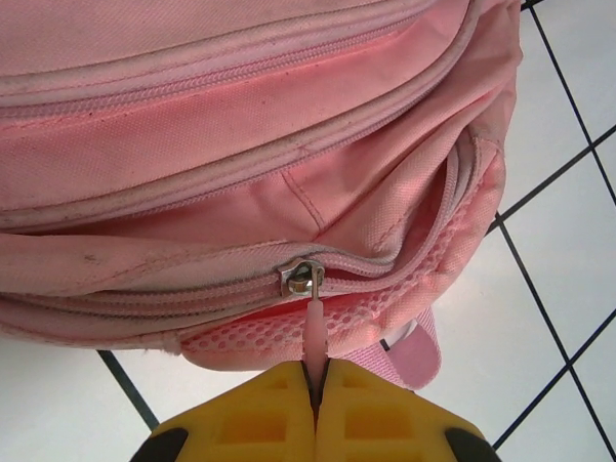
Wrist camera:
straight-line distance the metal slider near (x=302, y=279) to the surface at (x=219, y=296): 2.4 cm
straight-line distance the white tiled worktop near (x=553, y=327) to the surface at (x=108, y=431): 23.8 cm
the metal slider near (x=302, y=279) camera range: 11.5 cm
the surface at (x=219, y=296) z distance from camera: 11.6 cm
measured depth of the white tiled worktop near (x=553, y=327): 23.8 cm
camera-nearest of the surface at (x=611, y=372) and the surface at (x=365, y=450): the surface at (x=365, y=450)
